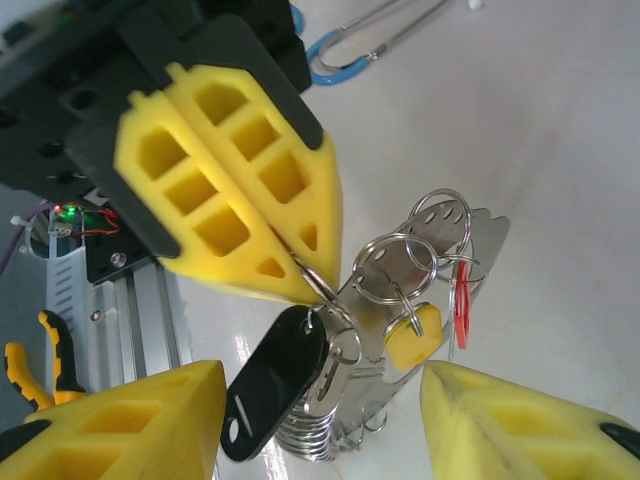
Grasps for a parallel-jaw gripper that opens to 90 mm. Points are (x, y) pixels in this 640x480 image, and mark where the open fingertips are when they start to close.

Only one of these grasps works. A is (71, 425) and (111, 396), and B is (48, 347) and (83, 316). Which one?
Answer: B

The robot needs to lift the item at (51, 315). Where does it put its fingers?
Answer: [[49, 371], [92, 336]]

